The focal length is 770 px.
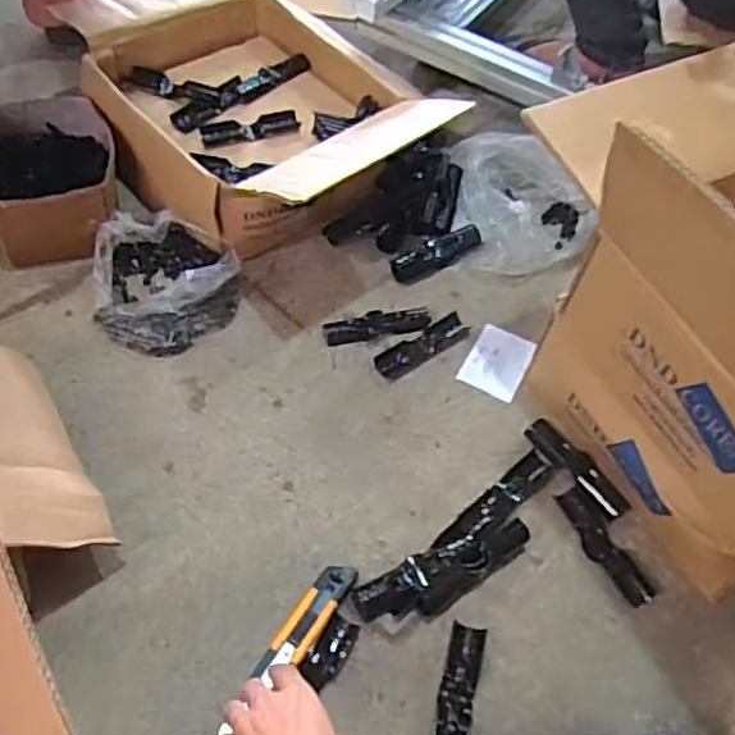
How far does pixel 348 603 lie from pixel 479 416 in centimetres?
26.2

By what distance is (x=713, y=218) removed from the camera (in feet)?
1.715

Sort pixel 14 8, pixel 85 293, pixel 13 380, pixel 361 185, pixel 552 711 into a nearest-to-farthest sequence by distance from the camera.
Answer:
pixel 552 711
pixel 13 380
pixel 85 293
pixel 361 185
pixel 14 8

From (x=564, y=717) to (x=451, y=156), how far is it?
2.364 feet

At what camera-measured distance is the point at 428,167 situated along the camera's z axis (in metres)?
1.045

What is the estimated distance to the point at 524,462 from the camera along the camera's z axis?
81.9 centimetres

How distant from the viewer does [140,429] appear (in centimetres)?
81.4

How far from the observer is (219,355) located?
0.876 meters

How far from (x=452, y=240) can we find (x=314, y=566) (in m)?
0.470

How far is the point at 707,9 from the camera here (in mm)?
1126

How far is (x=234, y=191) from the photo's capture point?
88.6 cm

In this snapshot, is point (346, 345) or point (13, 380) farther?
point (346, 345)

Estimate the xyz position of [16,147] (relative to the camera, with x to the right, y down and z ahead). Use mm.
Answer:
(-464, -289, 1008)

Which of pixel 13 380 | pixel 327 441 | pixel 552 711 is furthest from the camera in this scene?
pixel 327 441

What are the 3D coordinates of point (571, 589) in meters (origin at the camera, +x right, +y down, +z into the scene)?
(0.196, 0.214, 0.743)

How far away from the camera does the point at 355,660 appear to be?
68.9 cm

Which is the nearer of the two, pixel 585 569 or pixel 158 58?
pixel 585 569

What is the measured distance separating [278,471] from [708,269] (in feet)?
1.467

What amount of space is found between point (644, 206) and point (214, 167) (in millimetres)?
556

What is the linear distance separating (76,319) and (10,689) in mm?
520

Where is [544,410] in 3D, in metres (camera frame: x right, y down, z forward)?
(0.199, 0.049, 0.873)

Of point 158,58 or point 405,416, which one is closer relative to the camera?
point 405,416

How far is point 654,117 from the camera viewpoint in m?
0.721
